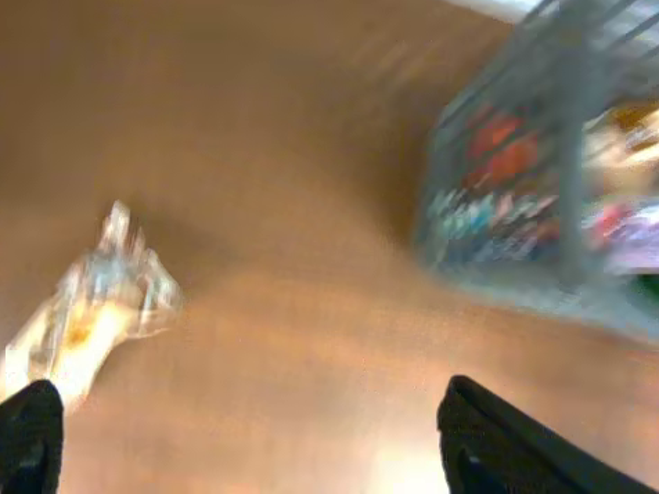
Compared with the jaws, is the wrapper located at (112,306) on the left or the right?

Left

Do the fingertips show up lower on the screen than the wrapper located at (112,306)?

Yes

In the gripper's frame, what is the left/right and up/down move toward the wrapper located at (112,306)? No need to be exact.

Left: 14 centimetres; down: 15 centimetres

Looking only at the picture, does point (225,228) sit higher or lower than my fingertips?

Higher

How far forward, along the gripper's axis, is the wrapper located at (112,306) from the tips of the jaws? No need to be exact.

25 centimetres

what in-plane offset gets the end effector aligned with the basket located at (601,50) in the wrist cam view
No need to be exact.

Right: 19 centimetres; up: 6 centimetres

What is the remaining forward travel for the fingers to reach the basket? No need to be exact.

21 centimetres

